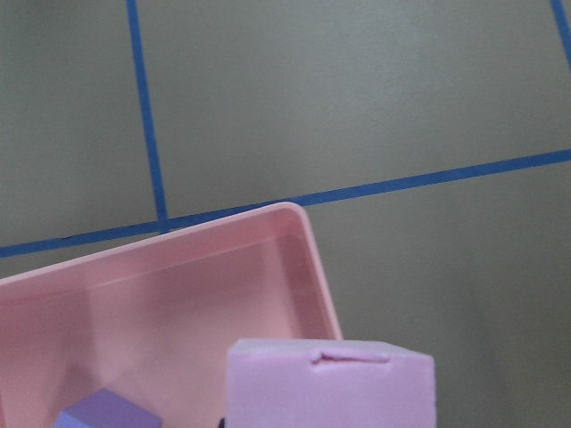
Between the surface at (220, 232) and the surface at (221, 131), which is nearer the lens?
surface at (220, 232)
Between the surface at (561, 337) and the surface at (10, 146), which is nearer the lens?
surface at (561, 337)
